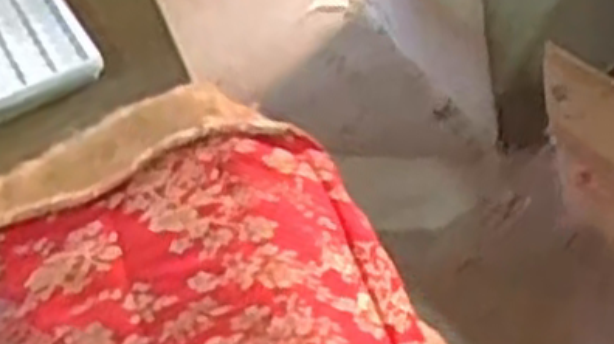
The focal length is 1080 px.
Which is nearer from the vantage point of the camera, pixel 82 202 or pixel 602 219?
pixel 82 202

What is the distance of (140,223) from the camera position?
48.1 cm

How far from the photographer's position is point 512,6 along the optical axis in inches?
53.20

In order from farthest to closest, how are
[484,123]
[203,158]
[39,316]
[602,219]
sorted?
[484,123] > [602,219] > [203,158] > [39,316]

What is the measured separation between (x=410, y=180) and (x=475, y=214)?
152 millimetres

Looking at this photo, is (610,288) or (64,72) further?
(610,288)

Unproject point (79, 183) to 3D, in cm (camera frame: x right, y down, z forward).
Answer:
(-10.2, 0.5, 50.9)

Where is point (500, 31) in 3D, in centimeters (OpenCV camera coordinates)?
(25.1, -18.3, 138.4)

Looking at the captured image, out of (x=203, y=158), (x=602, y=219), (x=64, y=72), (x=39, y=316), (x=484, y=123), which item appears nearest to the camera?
(x=39, y=316)

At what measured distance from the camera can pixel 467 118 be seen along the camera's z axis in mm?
1620

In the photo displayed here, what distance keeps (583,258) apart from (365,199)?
338 millimetres

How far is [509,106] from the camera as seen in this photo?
1496 mm

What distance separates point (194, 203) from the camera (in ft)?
1.586

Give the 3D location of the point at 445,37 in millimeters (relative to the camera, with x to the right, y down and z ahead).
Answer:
(191, -185, 1471)

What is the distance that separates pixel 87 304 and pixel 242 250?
0.065 m

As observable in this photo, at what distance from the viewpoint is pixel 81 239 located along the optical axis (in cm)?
48.0

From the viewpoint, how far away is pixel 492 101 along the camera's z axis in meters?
1.504

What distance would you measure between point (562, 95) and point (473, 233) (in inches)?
9.12

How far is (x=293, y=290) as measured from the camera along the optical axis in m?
0.439

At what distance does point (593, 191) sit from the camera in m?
1.227

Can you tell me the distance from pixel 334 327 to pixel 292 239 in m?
0.051

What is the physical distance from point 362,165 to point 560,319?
14.57 inches

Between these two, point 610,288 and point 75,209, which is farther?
point 610,288
